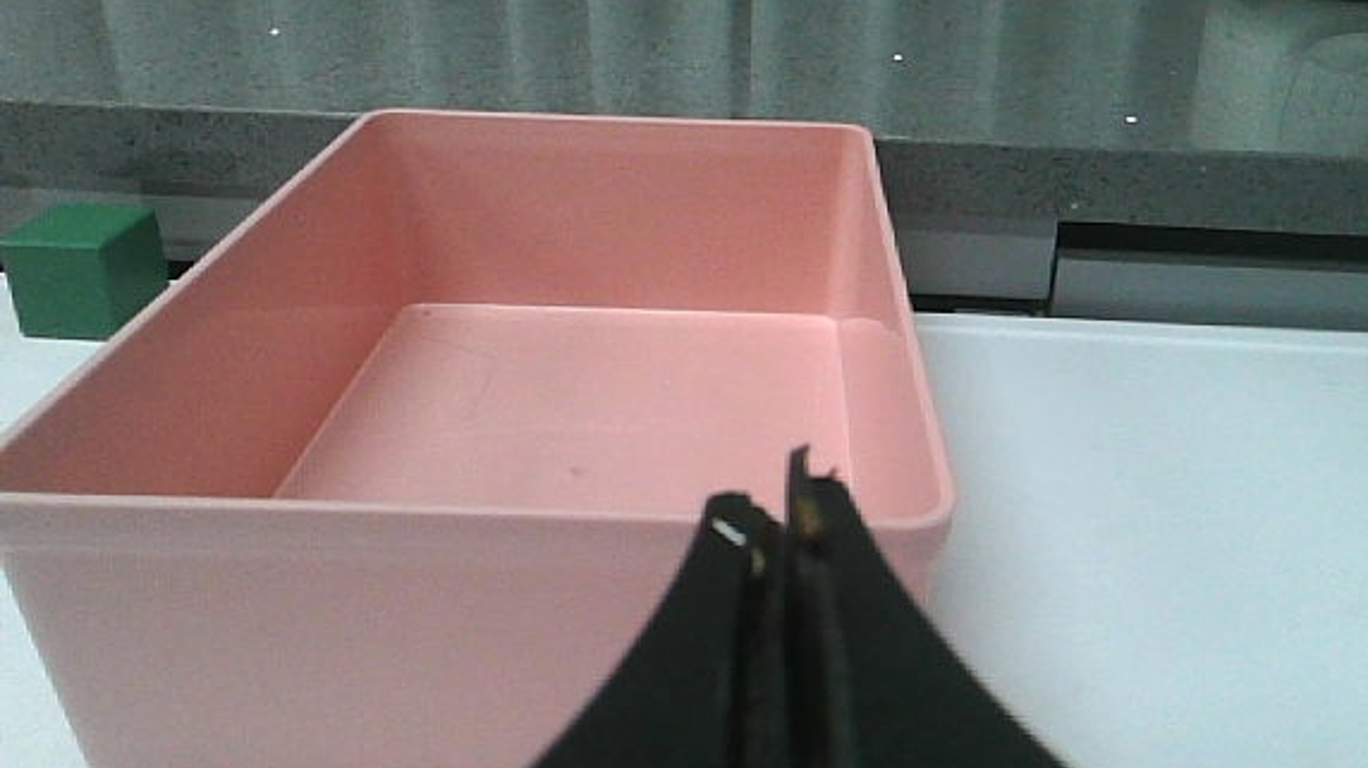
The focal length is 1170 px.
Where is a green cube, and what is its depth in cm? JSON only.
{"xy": [82, 261], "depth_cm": 53.9}
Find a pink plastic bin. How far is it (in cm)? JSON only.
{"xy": [352, 513], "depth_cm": 27.6}
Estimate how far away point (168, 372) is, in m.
0.372
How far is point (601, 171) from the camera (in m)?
0.563
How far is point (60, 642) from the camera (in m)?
0.296
